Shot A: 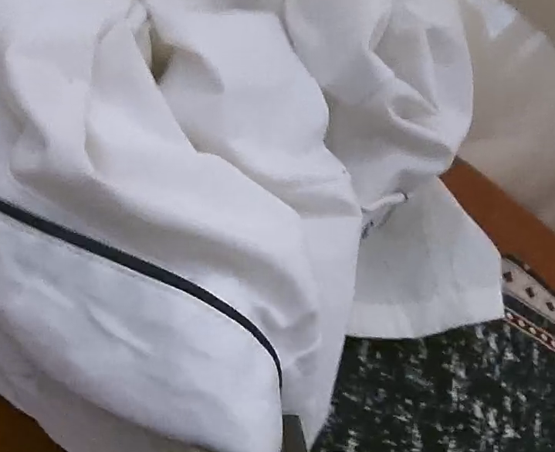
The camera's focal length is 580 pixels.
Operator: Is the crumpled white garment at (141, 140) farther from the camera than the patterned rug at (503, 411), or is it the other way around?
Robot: The patterned rug
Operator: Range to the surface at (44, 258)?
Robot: 12.5cm
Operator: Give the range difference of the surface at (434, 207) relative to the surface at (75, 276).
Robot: 15.8cm
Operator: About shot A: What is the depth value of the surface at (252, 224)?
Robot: 14.7cm
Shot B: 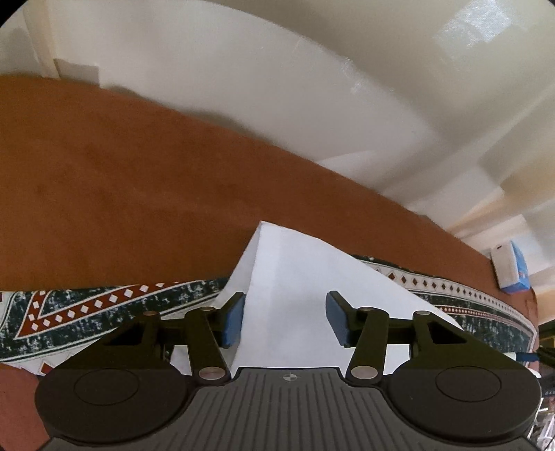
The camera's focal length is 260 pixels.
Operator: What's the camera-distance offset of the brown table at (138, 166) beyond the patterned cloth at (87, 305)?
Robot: 4.5cm
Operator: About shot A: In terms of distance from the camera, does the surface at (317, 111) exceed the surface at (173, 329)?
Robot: Yep
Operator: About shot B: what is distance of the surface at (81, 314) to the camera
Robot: 11.5cm
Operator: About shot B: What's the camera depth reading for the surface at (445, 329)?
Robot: 7.7cm
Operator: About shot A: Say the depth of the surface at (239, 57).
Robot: 19.3cm
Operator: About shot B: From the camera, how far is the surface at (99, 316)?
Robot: 12.1cm
